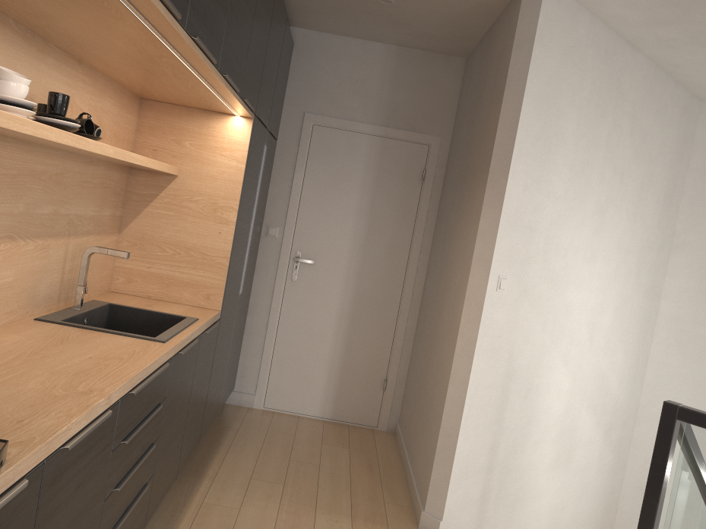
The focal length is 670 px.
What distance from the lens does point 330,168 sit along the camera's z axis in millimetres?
4730

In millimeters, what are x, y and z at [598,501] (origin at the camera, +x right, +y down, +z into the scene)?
(1669, 1613, 4640)

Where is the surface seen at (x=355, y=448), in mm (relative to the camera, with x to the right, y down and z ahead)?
(14, 1188, 4372)

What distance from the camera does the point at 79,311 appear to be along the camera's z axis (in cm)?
285

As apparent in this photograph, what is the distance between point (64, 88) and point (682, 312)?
4.25 meters

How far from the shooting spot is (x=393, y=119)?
15.5 feet

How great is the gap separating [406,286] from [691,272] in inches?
79.5

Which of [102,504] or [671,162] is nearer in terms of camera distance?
[102,504]

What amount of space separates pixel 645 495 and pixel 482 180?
62.6 inches

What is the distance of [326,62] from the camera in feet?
15.4

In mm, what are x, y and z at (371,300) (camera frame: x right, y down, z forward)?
(134, 253, 4796)

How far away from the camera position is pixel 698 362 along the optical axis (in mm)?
4865

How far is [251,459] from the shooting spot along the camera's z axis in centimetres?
385

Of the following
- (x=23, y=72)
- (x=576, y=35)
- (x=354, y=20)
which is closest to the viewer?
(x=23, y=72)

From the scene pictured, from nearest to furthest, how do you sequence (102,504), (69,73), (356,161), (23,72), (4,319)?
(102,504) → (23,72) → (4,319) → (69,73) → (356,161)

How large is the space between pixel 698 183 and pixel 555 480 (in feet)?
7.65

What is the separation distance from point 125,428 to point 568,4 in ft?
9.06

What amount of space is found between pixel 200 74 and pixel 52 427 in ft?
4.72

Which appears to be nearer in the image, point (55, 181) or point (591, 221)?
point (55, 181)

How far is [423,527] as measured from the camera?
10.9 feet

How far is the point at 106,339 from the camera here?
2.47 m

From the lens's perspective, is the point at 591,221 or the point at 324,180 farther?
the point at 324,180

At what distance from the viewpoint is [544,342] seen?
3.70 metres
